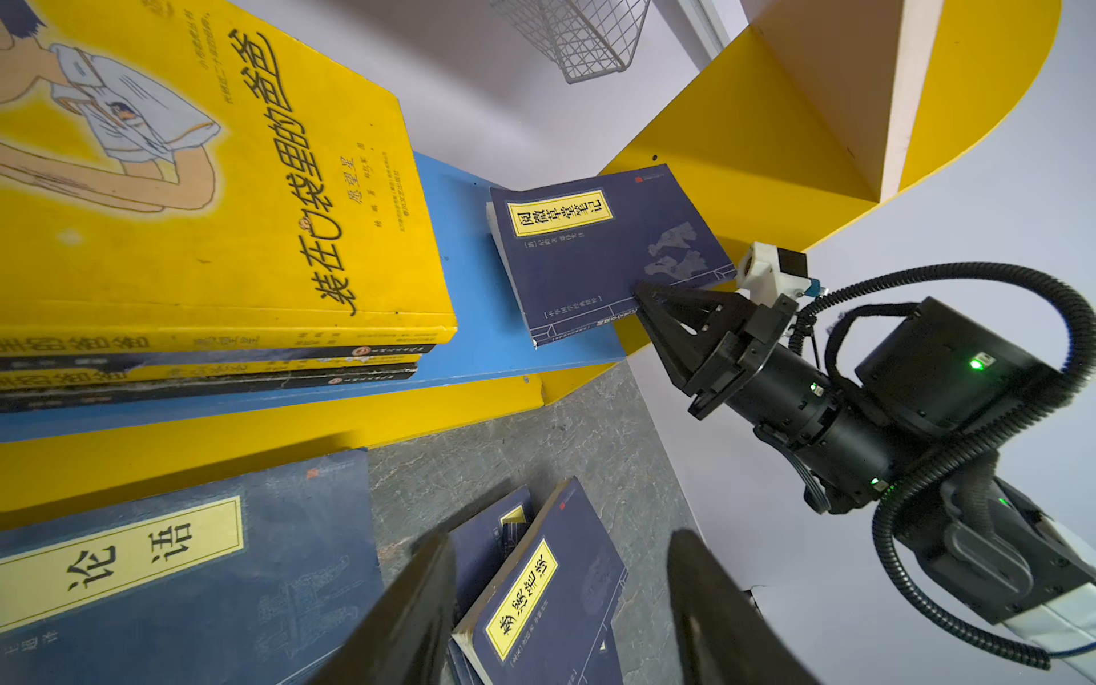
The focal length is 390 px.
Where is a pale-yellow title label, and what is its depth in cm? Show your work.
Position in the image: (562, 214)
Edge pixels: (512, 220), (608, 206)
Size in pixels = √((608 - 512)² + (220 - 206)²) = 97 px
Physical size ≈ 8.2 cm
Distance from the camera = focal length · physical size / size in pixels = 390 · 8.2 / 97 = 33.0 cm
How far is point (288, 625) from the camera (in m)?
0.242
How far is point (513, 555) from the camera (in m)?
0.357
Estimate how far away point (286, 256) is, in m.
0.155
